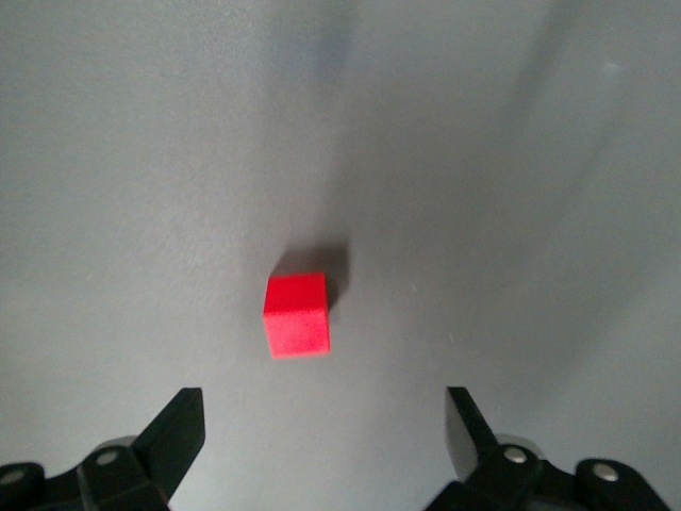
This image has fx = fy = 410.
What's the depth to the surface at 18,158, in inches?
8.2 inches

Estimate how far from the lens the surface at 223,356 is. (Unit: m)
0.294 metres

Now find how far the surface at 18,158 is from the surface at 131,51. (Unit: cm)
8.6 centimetres

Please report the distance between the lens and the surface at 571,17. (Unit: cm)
18.2 centimetres

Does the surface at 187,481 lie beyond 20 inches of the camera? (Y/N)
N

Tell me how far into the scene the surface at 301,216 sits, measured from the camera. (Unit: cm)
23.3 centimetres

